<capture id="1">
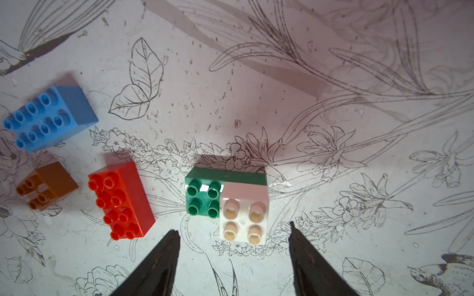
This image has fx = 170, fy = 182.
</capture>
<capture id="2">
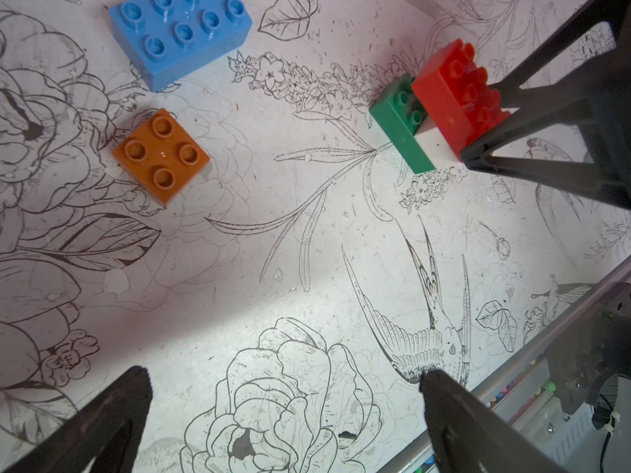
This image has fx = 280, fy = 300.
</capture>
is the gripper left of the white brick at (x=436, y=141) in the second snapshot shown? yes
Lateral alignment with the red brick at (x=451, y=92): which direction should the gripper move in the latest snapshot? right
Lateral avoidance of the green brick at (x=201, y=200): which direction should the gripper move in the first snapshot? right
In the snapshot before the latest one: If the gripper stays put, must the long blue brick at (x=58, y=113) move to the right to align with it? yes
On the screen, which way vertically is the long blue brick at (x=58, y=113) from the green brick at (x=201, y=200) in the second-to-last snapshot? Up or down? up
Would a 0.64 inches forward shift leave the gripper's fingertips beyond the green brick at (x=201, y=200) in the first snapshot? no
